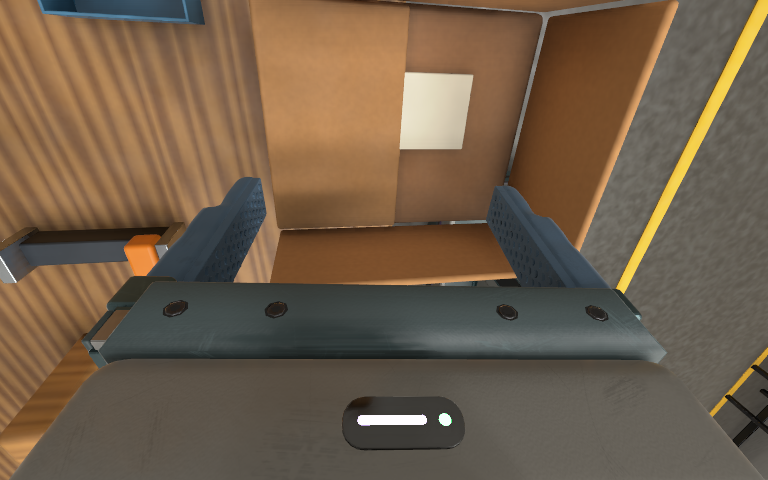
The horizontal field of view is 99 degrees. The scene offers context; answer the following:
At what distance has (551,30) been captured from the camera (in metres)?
0.252

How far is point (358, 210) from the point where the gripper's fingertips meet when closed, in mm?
145

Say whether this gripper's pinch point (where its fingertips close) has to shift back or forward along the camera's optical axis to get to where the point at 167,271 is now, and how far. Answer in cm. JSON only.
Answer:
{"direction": "back", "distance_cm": 6.6}

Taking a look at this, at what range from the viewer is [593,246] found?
1657 millimetres

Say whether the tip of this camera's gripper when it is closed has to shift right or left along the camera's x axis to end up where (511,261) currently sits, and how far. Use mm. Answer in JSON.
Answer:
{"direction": "right", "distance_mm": 56}

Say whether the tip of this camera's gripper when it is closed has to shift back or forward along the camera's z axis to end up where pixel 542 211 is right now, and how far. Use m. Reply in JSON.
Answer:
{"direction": "forward", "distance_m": 0.107}

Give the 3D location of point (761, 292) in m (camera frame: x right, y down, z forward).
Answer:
(2.380, 0.331, 2.087)

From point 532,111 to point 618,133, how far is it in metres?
0.095

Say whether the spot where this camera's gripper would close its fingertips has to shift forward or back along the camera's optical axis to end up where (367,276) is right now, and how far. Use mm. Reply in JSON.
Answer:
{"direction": "forward", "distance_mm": 88}

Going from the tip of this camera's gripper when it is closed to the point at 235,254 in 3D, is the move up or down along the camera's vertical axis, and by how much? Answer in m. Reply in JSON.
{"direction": "down", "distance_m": 0.025}

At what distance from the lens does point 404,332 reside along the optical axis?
6.7 cm

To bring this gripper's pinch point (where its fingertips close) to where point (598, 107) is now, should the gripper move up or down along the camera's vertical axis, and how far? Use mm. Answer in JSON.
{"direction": "up", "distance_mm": 64}

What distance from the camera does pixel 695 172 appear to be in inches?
60.28

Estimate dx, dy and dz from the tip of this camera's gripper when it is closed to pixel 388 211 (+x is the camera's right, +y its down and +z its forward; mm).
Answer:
(7, -7, 149)

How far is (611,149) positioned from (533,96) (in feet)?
0.330

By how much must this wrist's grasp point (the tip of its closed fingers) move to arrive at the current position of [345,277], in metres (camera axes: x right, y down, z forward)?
(-0.027, 0.048, 0.086)

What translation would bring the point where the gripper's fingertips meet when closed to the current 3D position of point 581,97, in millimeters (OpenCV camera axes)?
(136, -77, 61)

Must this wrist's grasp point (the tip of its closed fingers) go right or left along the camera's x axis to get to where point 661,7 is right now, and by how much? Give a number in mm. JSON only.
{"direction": "right", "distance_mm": 144}

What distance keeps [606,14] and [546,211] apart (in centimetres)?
13.1

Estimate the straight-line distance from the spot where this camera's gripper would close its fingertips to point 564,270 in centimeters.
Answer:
8.7
